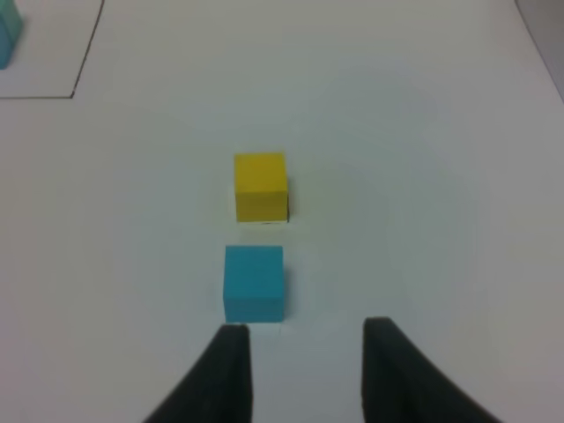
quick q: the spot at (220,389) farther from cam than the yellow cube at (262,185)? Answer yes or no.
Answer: no
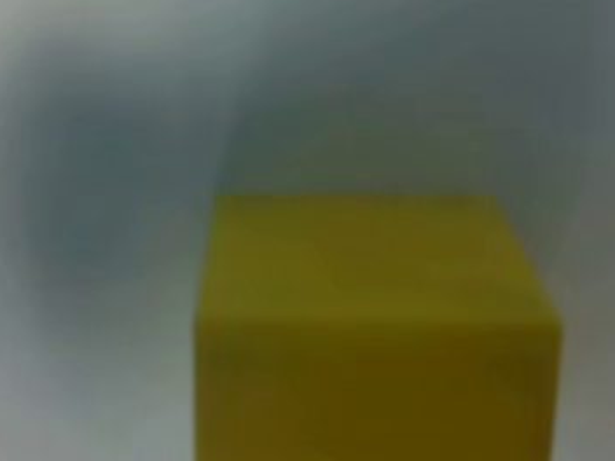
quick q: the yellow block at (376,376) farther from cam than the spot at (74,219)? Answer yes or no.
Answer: no
